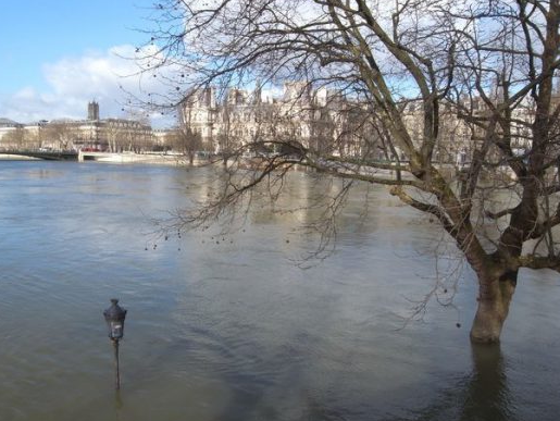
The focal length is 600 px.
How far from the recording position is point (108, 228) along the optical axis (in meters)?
20.4

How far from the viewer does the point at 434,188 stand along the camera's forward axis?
7.36 meters

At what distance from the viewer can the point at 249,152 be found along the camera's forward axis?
7783 millimetres

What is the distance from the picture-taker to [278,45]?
24.1 ft

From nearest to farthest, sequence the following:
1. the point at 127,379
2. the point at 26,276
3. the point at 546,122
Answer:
1. the point at 546,122
2. the point at 127,379
3. the point at 26,276

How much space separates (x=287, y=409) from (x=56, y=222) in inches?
662

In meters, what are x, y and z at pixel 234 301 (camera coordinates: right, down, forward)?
(-0.86, 1.72, 11.33)

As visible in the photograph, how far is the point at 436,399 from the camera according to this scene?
7512 mm

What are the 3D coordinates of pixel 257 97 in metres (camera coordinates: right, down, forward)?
(-0.29, -1.43, 7.63)

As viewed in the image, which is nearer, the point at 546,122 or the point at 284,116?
the point at 546,122

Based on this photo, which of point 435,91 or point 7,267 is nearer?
point 435,91

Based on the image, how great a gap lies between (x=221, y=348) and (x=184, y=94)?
12.4 feet

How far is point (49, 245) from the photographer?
16.7 meters

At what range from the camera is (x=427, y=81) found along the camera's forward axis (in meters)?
8.10

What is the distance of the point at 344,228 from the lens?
2164 cm

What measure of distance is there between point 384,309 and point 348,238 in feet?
26.8

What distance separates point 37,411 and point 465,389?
5271mm

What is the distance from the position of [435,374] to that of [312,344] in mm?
1874

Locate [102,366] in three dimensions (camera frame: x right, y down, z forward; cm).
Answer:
(-237, 208, 801)

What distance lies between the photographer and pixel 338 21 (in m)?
7.27

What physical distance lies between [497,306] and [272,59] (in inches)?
192

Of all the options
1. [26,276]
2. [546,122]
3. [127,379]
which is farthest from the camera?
[26,276]
